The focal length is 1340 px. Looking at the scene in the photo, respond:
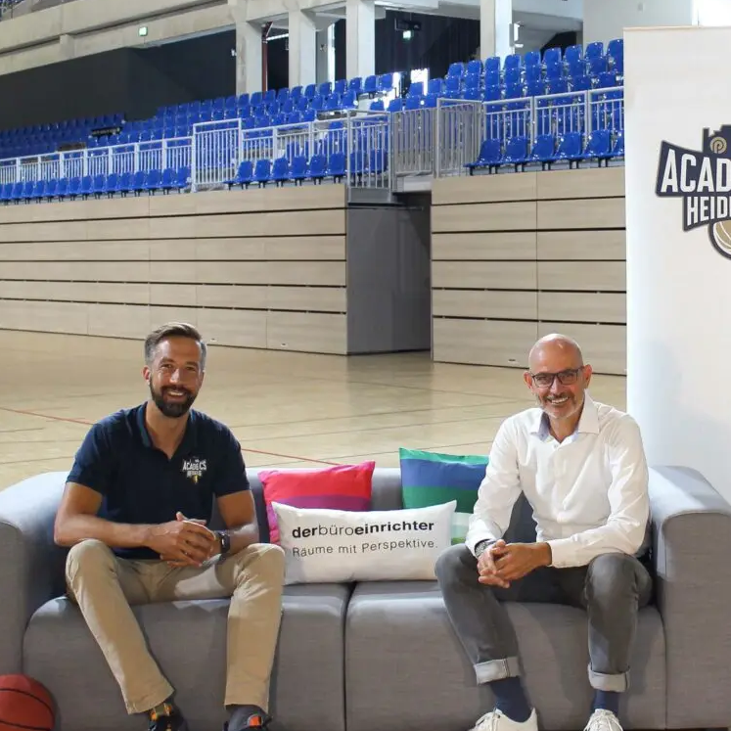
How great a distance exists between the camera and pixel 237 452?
393cm

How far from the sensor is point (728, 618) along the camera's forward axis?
3.66 meters

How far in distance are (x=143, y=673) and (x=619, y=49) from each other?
49.3 feet

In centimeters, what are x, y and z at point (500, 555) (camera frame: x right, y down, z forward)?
(36, 51, 358)

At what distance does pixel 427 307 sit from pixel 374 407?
263 inches

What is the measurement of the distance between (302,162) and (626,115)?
13246 mm

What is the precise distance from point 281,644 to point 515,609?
655 millimetres

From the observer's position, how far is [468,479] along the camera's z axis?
4.31m

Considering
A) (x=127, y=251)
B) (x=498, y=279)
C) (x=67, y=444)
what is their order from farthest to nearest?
1. (x=127, y=251)
2. (x=498, y=279)
3. (x=67, y=444)

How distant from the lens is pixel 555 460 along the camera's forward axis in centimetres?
386

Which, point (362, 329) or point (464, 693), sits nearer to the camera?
point (464, 693)

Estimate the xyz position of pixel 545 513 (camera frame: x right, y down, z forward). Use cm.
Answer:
(52, 43, 390)

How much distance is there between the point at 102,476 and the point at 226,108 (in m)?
19.9

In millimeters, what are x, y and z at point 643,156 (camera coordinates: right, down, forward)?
(950, -716, 4565)

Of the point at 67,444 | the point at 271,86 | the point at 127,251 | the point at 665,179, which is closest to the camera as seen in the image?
the point at 665,179

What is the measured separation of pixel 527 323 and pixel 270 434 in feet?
18.9

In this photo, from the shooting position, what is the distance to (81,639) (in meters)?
3.68

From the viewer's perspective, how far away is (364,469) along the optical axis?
14.2ft

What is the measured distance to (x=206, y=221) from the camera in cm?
1876

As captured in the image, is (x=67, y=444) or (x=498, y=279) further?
(x=498, y=279)

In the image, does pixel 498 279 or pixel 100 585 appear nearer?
pixel 100 585

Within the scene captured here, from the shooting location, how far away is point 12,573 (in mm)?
3686

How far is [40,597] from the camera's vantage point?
12.6ft
